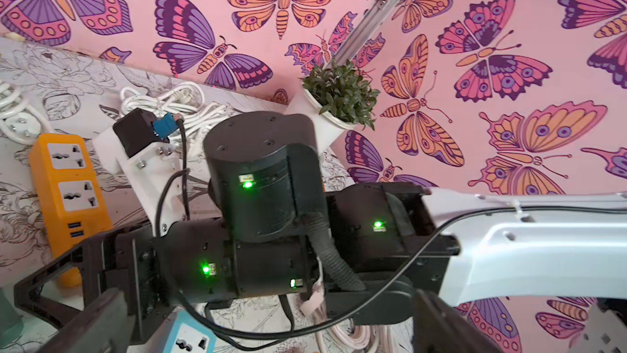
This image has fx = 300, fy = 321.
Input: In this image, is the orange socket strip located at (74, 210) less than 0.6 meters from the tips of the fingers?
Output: Yes
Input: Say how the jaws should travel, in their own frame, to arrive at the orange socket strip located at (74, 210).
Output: Left 0.204 meters; down 0.117 meters; forward 0.184 meters
